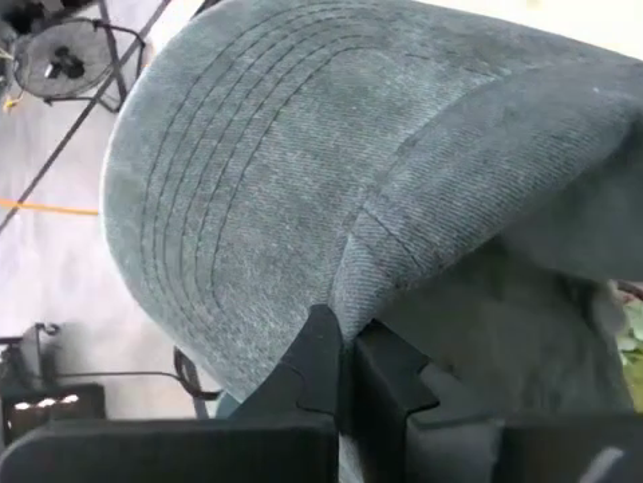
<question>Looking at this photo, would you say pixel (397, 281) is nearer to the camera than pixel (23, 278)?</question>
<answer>Yep.</answer>
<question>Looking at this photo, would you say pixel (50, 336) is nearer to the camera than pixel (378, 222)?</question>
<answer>Nope.</answer>
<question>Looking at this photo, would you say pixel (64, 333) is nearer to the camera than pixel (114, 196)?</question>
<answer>Nope.</answer>
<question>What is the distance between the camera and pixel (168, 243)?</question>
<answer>128 millimetres.</answer>
